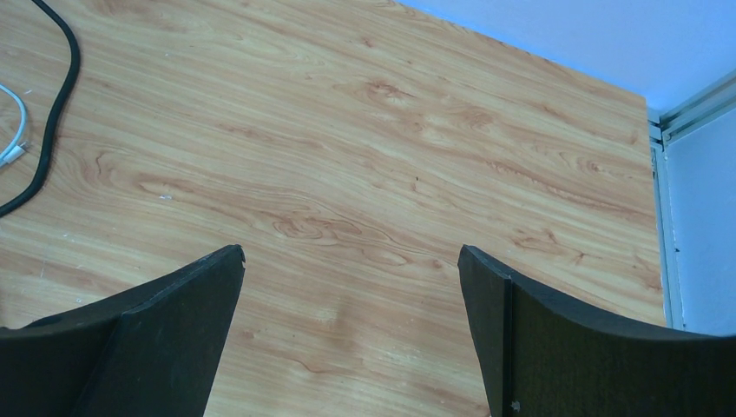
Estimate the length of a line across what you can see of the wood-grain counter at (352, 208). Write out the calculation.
True size ~ 65.0 cm
Edge pixels: (23, 208), (653, 208)
Size in the image = 653 - 23 = 630 px
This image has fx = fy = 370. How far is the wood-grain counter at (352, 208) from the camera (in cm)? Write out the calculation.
Depth = focal length * true size / size in the image = 370 * 65.0 / 630 = 38.2 cm
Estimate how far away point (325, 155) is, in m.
0.382
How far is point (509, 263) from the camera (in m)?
0.380
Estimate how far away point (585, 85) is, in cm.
50.8
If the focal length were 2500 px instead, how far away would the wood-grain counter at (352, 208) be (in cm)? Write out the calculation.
Depth = focal length * true size / size in the image = 2500 * 65.0 / 630 = 257.9 cm
